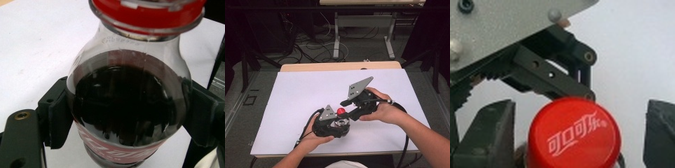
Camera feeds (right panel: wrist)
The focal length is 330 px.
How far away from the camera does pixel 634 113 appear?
0.34 meters

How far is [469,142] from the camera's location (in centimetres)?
8.0

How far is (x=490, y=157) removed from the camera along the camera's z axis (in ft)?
0.24

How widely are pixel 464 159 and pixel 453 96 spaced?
101 millimetres

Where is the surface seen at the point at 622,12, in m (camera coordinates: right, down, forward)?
(0.071, -0.085, 0.409)

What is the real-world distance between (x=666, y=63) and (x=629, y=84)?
53mm

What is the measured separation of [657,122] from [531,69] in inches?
3.43

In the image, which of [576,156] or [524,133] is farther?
[524,133]

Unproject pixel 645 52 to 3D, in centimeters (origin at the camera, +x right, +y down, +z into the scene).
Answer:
(9.2, -3.4, 37.9)

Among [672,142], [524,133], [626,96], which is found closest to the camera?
[672,142]

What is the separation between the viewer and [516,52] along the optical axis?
16.8 cm

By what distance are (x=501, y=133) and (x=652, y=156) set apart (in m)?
0.05

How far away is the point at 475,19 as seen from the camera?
0.12 metres

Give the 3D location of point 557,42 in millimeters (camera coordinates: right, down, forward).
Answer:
(-3, -24, 192)

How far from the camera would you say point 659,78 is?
1.184 feet

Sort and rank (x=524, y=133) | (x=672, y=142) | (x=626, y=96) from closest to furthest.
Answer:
(x=672, y=142) < (x=524, y=133) < (x=626, y=96)

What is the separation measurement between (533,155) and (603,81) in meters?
0.26

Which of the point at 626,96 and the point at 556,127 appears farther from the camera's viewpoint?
the point at 626,96

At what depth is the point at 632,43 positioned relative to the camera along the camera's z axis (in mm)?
385

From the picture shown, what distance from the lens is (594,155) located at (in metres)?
0.10

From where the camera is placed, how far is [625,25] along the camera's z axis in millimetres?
399
